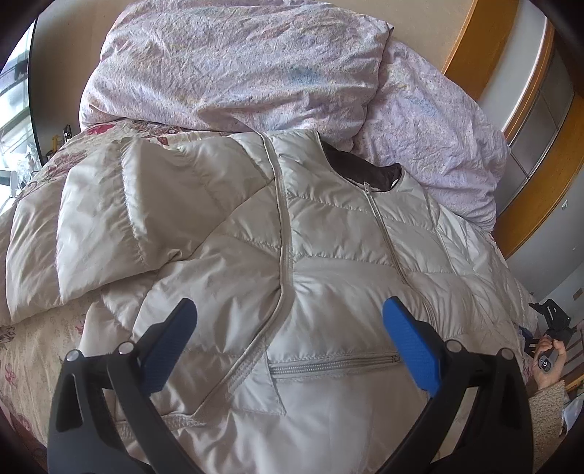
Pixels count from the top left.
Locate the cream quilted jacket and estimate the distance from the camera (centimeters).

(329, 255), 22.0 centimeters

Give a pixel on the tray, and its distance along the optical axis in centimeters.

I'd need a view that shows the tray, and this one doesn't.

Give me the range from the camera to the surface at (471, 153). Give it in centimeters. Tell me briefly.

The range from the camera to the surface at (471, 153) is 38.4 centimeters.

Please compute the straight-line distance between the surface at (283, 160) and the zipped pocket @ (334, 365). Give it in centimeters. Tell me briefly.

Measured in 3D, the distance from the surface at (283, 160) to the zipped pocket @ (334, 365) is 26.5 centimeters.

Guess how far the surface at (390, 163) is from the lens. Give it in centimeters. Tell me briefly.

Looking through the camera, the surface at (390, 163) is about 42.7 centimeters away.

